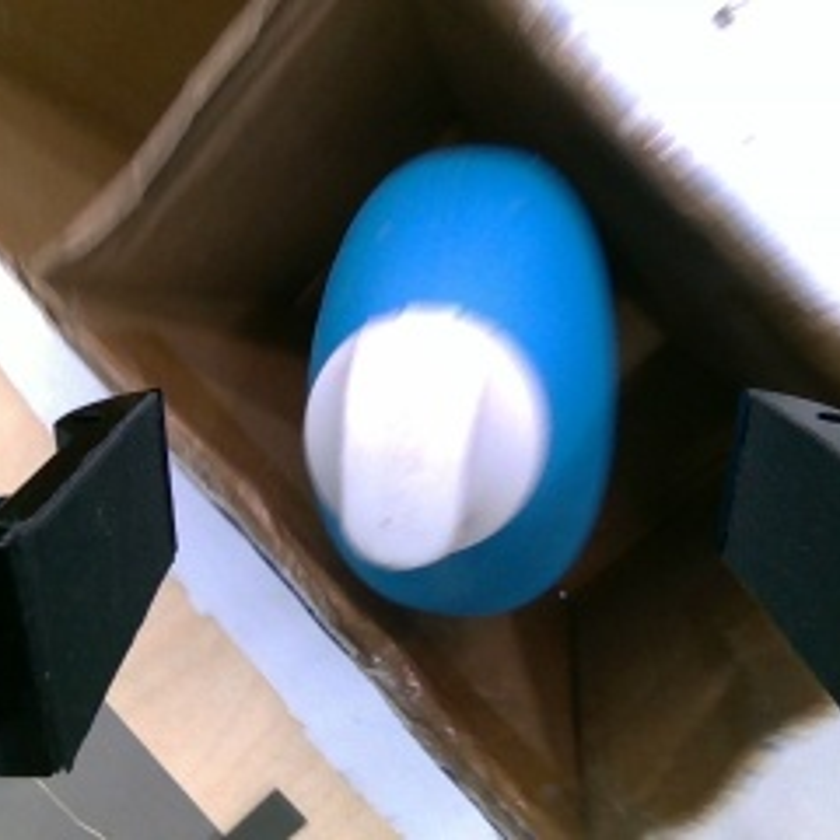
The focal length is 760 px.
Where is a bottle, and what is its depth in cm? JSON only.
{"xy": [512, 288], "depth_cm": 11.4}
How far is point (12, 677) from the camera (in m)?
0.071
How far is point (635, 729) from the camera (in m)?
0.172
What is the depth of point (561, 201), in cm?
13.3
